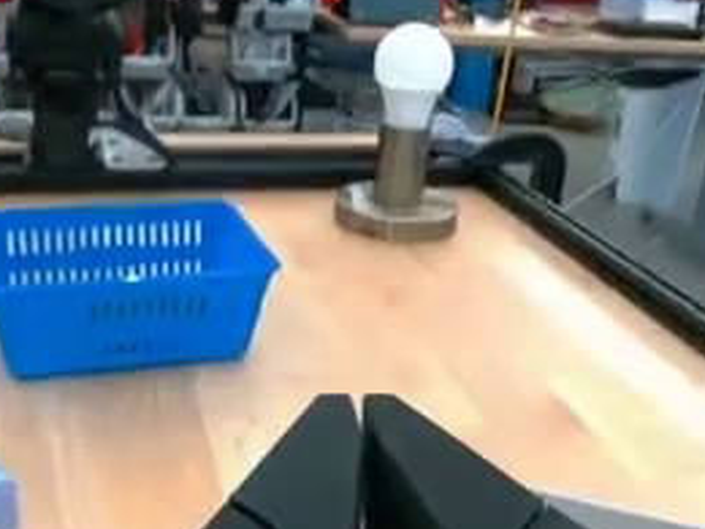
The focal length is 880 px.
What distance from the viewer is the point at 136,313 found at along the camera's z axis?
1.415 feet

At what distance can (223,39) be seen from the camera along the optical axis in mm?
2265

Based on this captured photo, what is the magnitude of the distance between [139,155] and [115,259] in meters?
0.223

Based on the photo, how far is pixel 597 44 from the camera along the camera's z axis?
96.88 inches

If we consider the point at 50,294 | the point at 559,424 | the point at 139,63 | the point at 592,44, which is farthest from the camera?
the point at 592,44

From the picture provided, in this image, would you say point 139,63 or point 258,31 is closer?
point 139,63

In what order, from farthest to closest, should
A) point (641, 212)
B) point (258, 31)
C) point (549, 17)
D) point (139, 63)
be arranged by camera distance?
point (641, 212) > point (549, 17) > point (258, 31) > point (139, 63)

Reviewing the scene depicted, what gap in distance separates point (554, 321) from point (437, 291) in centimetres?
7.6

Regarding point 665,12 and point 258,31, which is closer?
point 258,31

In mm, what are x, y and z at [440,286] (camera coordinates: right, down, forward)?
(56, 14, 589)

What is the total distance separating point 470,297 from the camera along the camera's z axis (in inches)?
22.82

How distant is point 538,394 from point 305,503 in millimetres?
414

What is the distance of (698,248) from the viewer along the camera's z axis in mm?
3140

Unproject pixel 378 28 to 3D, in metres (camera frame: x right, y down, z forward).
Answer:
(0.059, -0.598, 2.258)

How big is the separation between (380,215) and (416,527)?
1.942 ft

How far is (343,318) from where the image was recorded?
0.532m

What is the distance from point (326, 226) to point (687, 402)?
0.293 meters

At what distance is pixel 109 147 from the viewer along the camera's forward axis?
717mm

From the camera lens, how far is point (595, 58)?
2.469 m

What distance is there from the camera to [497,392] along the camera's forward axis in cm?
47.1

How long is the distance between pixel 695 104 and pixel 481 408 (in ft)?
10.106

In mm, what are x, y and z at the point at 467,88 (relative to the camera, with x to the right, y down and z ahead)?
(471, -738, 3760)

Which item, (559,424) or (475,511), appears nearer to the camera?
(475,511)
